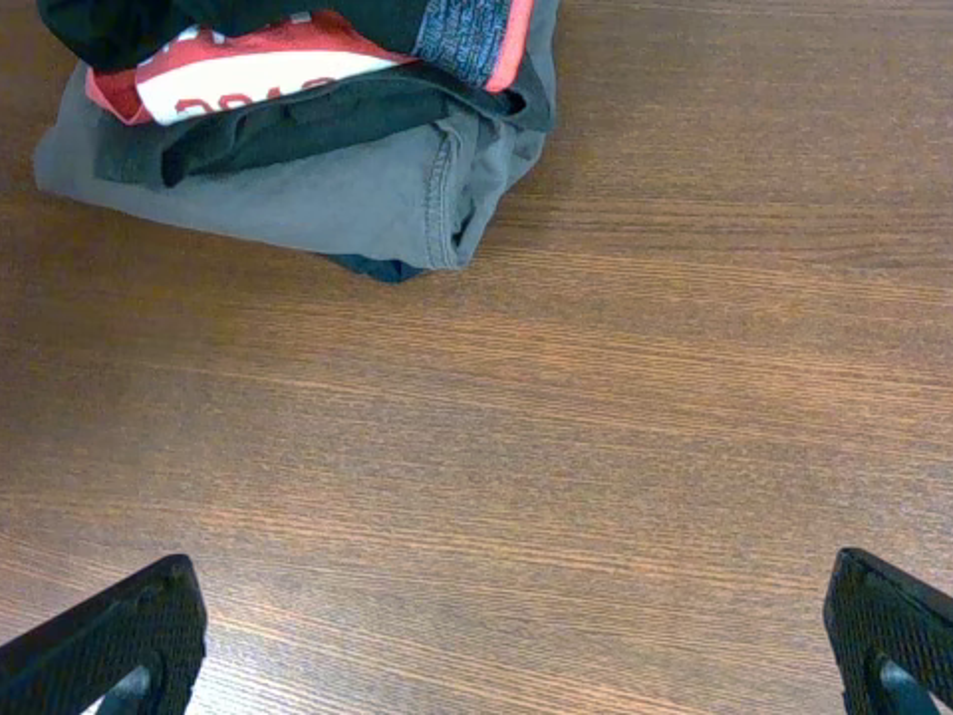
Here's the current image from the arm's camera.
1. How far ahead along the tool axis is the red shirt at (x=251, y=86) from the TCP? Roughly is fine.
Roughly 0.25 metres
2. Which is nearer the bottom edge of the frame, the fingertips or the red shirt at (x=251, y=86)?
The fingertips
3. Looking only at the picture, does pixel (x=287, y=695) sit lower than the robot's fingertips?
Yes
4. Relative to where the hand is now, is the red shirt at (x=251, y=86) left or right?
Left
